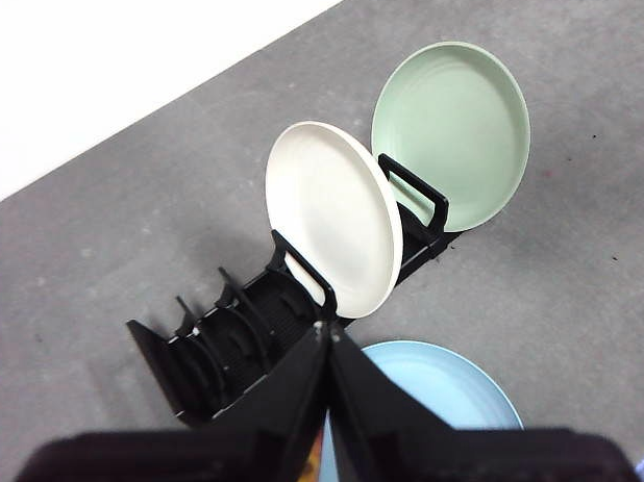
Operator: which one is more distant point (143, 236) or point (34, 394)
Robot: point (143, 236)
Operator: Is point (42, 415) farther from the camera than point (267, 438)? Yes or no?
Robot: yes
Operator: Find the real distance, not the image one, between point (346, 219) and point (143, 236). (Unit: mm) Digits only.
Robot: 314
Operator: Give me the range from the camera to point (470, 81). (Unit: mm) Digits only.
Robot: 502
